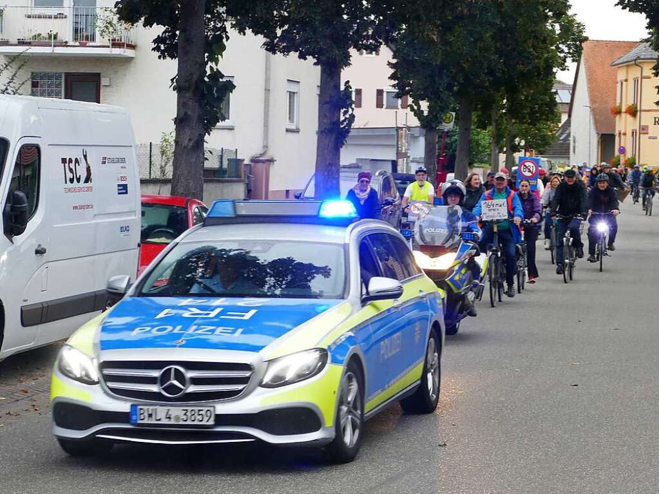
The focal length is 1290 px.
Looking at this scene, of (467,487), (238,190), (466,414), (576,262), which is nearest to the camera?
(467,487)

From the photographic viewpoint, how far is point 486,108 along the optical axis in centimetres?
4337

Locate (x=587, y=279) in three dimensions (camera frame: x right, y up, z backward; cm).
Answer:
(462, -59, -2312)

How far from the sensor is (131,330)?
725cm

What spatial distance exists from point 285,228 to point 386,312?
36.4 inches

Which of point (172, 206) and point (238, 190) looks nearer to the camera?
point (172, 206)

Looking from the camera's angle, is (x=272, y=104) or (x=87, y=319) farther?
(x=272, y=104)

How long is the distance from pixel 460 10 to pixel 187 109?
5980 millimetres

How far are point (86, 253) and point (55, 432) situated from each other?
501 cm

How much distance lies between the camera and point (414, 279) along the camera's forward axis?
9.44m

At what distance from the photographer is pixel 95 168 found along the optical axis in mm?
12368

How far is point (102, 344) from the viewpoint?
711 centimetres

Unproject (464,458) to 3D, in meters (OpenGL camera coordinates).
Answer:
(0.80, -1.25, -7.62)

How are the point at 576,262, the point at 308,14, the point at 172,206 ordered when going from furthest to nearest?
the point at 576,262
the point at 308,14
the point at 172,206

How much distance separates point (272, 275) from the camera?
8.09m

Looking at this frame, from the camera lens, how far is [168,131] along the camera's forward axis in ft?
126

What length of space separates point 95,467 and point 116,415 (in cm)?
48

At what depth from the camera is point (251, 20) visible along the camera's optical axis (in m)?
23.1

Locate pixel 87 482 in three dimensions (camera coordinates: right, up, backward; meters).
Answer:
(-1.28, -1.25, -6.83)

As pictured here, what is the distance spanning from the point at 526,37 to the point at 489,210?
2129cm

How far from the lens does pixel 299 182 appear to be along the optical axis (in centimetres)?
4297

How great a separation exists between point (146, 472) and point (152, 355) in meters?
0.70

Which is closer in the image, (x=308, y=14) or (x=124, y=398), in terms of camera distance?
(x=124, y=398)
